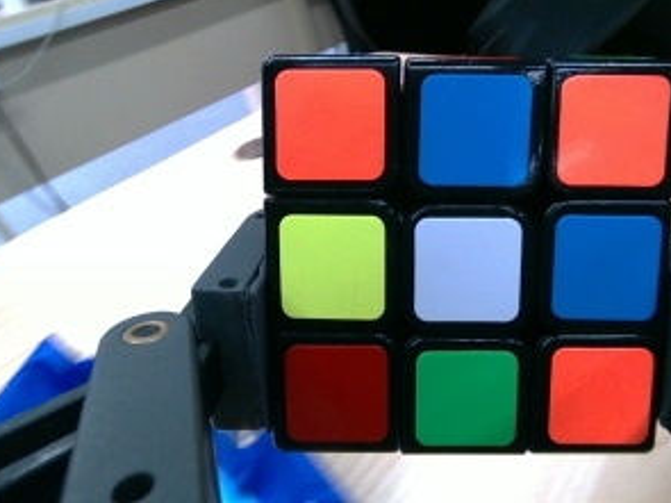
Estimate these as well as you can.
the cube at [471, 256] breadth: 2.3 in
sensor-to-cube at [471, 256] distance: 2.9 in
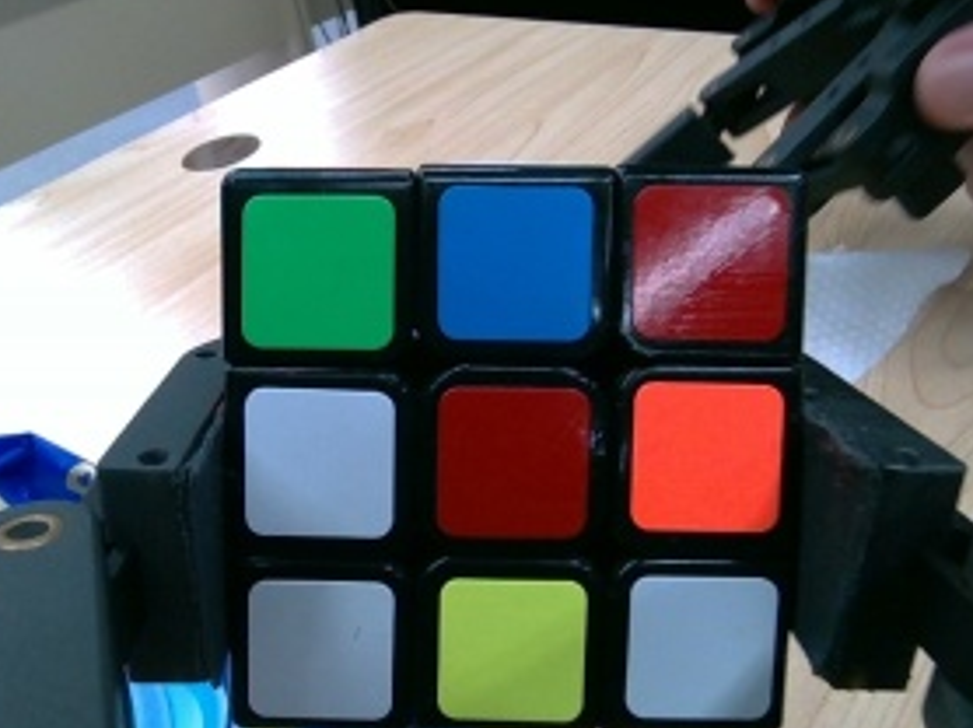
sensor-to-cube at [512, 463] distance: 3.1 in
